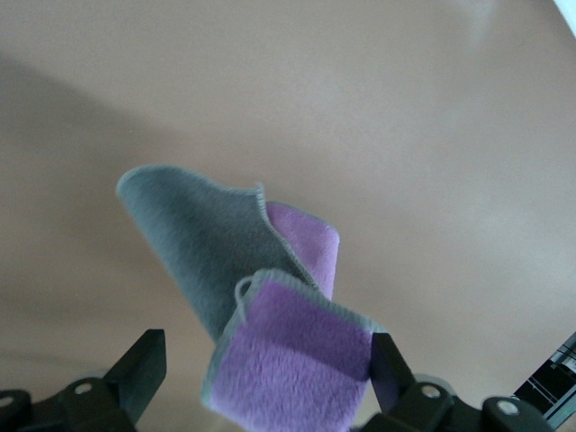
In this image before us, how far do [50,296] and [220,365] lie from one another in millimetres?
451

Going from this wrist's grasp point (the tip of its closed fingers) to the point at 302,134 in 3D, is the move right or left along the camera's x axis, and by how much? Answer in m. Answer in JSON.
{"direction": "right", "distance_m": 0.027}

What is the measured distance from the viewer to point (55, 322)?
498 mm

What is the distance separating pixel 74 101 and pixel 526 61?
0.671 m

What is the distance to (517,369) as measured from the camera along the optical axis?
3.573 ft

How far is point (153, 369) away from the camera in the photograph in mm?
140

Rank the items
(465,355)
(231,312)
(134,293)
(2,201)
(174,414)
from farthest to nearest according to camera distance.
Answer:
(465,355) > (174,414) > (134,293) > (2,201) > (231,312)

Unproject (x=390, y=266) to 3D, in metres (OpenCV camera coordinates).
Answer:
(0.193, 0.091, 0.679)

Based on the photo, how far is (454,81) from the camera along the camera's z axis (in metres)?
0.541

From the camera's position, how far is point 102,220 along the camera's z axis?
456mm

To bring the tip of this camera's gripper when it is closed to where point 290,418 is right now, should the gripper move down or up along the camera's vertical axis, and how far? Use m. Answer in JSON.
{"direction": "down", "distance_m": 0.019}

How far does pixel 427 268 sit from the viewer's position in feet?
2.364

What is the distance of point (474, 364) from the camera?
0.978 m

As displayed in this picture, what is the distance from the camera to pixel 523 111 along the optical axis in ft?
2.026

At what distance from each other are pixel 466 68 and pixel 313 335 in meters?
0.549

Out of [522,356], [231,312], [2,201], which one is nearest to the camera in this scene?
[231,312]

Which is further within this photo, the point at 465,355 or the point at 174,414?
the point at 465,355

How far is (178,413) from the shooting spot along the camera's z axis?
2.184ft

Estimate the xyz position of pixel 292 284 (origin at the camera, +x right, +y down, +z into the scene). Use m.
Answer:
(0.001, 0.029, 0.158)

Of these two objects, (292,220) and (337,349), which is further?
(292,220)

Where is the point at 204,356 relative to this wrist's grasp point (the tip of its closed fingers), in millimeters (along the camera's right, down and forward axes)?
(-144, 183, 458)

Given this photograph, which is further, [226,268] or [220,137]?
[220,137]

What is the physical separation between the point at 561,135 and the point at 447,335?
50.8 cm

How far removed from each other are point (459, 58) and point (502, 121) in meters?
0.163

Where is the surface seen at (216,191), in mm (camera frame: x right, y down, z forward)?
(-46, -18, 216)

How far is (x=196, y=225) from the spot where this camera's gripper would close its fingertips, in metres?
0.084

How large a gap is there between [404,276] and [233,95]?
487mm
